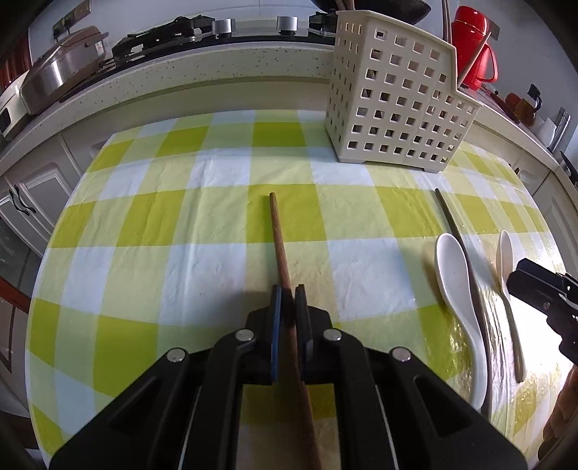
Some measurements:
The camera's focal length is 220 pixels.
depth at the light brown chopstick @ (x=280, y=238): 6.1 inches
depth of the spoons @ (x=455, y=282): 5.1 inches
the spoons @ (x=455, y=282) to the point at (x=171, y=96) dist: 14.8 inches
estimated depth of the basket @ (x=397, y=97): 5.6 inches
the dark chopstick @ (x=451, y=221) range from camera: 6.9 inches
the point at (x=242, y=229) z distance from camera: 6.2 inches
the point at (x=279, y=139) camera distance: 8.9 inches
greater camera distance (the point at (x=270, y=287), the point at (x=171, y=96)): the point at (x=171, y=96)
